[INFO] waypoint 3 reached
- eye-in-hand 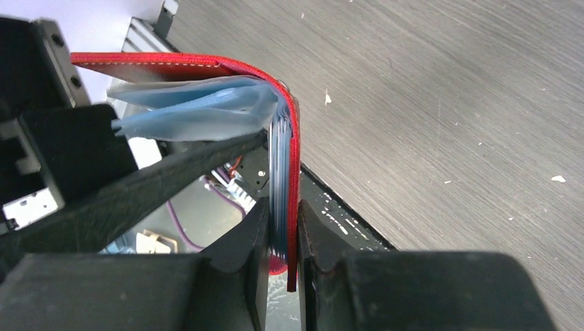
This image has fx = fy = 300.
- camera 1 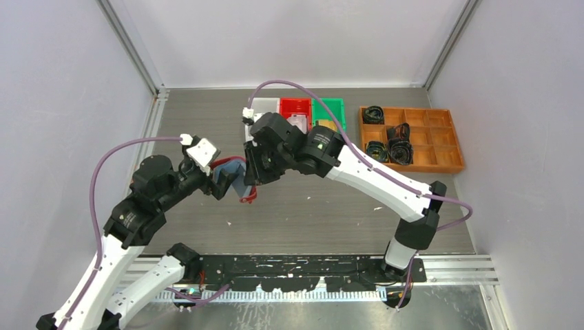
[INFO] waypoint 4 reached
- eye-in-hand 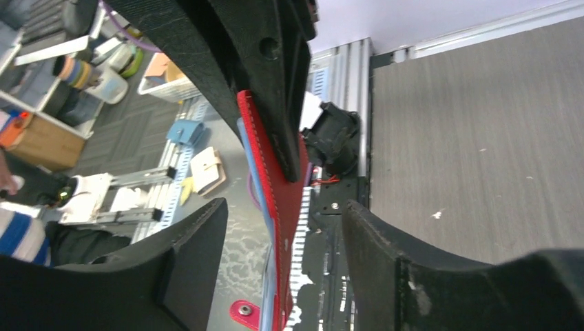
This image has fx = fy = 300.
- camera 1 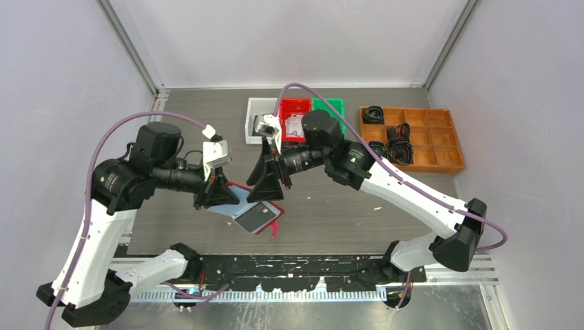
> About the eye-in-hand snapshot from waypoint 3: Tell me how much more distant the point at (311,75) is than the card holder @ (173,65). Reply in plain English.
Depth difference is 12.5 inches.
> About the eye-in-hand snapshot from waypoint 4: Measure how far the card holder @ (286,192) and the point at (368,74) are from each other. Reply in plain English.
Estimated: 21.2 inches.
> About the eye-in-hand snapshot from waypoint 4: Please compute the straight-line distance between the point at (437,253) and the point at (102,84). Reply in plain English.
About 145.8 inches.
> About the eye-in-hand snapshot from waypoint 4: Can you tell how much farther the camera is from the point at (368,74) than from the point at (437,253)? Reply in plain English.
Around 21.4 inches deeper.
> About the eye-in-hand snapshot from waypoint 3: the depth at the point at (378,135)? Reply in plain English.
It's about 15.7 inches away.
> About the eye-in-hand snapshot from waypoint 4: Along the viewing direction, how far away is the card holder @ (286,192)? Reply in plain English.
6.1 inches from the camera.
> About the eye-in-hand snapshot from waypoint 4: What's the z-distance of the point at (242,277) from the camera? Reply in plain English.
Looks like 21.5 inches.
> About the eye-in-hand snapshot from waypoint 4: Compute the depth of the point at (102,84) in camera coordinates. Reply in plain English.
Roughly 121.1 inches.
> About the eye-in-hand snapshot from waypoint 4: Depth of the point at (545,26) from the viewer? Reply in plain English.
19.1 inches, roughly.
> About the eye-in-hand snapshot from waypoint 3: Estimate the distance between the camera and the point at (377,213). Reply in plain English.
It's 16.6 inches away.
